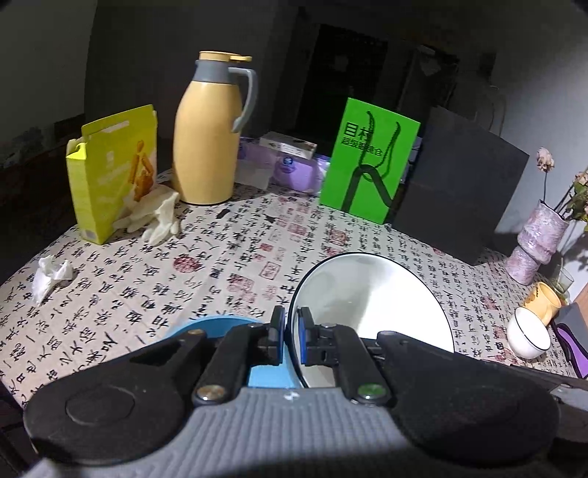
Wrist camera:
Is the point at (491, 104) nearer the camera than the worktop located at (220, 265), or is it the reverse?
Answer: worktop located at (220, 265)
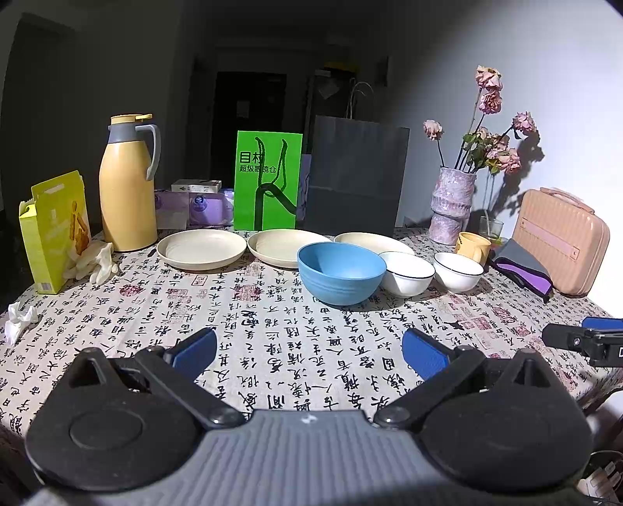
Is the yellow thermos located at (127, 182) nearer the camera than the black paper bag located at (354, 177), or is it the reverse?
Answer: yellow thermos
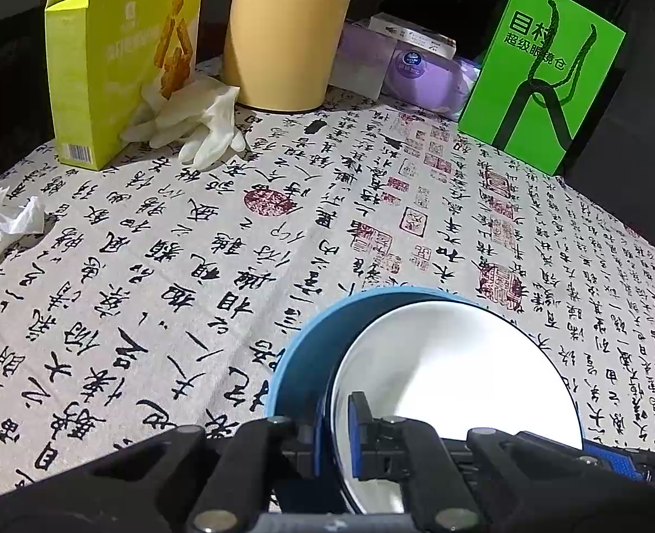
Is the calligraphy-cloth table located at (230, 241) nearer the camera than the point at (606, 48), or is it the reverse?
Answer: calligraphy-cloth table located at (230, 241)
